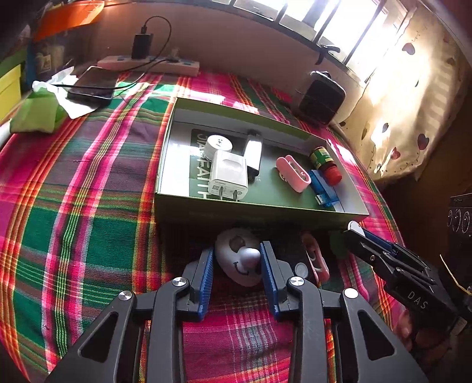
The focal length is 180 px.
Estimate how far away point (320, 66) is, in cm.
43.1
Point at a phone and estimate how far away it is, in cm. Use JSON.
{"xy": [107, 80], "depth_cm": 20.3}
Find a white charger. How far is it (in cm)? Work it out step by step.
Pixel: (228, 172)
Opposite edges: (210, 172), (247, 177)
Span in pixels = √((247 − 210)² + (177 − 172)²) = 37 px
Physical span ≈ 3.3 cm
Depth = focal length × physical span ÷ span in pixels = 180 × 3.3 ÷ 37 = 16.1 cm
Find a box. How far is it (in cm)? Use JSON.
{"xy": [182, 198], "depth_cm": 10.7}
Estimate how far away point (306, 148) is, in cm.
27.5
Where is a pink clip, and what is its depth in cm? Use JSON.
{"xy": [289, 168], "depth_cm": 20.7}
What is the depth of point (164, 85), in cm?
26.8
